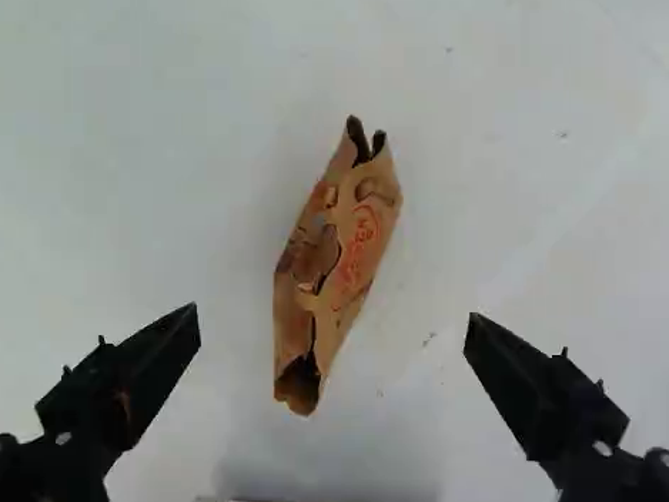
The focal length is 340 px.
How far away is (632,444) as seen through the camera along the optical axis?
77.8 cm

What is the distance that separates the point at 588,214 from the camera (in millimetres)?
764

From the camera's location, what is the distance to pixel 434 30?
747 millimetres

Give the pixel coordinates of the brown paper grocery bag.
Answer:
[357,243]

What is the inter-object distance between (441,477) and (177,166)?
923 mm

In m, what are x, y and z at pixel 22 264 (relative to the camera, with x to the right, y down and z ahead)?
(-0.716, 0.031, 0.768)

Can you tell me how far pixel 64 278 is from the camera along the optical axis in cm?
77.0

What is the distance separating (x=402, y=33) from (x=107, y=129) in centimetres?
69.7

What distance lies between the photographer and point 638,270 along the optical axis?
30.28 inches

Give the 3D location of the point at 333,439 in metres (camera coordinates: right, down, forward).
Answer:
(-0.003, 0.429, 0.788)

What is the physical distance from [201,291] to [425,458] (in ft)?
2.076

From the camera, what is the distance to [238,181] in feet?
2.494

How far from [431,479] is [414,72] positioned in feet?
3.025

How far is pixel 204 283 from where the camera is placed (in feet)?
2.530

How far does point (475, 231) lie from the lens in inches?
30.11
